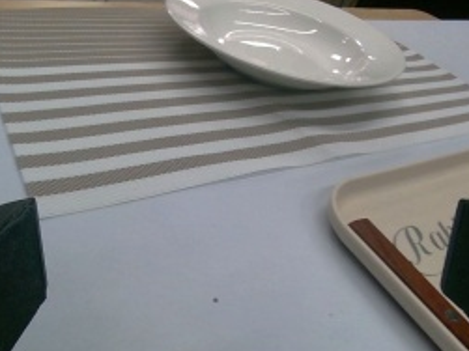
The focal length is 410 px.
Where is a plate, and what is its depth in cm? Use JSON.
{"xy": [288, 40], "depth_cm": 39.9}
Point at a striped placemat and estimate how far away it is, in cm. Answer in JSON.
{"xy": [137, 122], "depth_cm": 26.4}
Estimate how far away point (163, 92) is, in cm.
29.8
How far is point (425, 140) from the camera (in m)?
0.320
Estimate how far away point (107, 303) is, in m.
0.168
